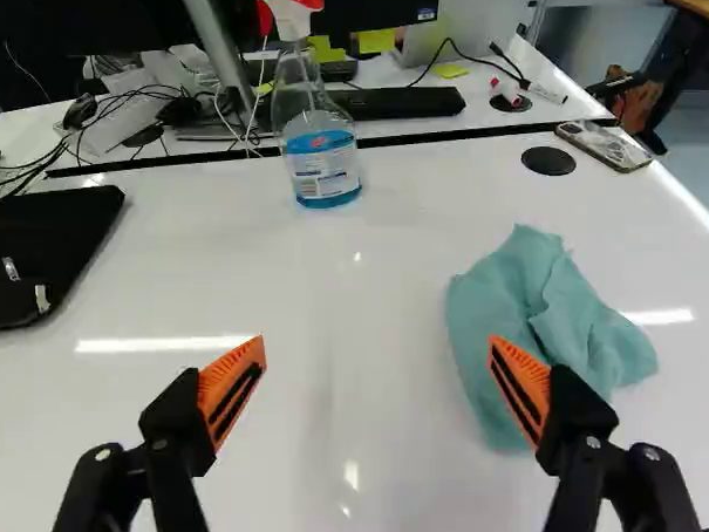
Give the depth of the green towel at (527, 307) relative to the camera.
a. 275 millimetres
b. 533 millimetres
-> a. 275 millimetres
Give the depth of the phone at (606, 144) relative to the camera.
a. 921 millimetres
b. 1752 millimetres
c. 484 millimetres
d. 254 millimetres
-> c. 484 millimetres
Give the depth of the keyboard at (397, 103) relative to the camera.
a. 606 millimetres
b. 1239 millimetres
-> a. 606 millimetres
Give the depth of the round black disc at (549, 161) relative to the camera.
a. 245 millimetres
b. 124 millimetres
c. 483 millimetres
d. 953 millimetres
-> c. 483 millimetres
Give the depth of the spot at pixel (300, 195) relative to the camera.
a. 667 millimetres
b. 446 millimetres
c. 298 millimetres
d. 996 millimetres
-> b. 446 millimetres
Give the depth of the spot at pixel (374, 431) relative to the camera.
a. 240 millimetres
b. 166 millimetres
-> a. 240 millimetres
